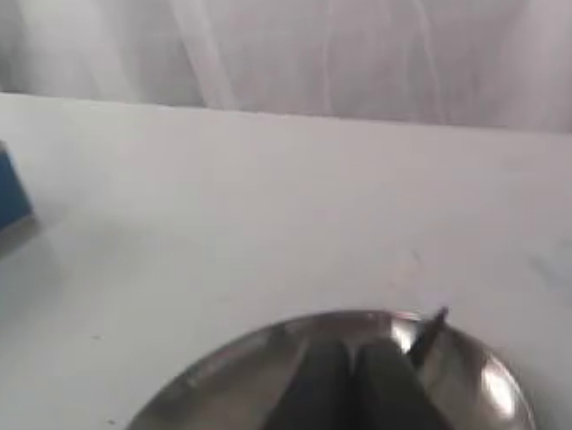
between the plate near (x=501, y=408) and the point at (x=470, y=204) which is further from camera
The point at (x=470, y=204).

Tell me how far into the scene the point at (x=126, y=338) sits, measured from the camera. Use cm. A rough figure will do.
66 centimeters.

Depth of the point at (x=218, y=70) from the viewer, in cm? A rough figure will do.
101 centimeters.

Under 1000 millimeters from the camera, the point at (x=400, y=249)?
Yes.

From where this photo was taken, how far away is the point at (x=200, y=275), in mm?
705 millimeters.

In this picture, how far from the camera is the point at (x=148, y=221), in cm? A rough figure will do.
80 centimeters.

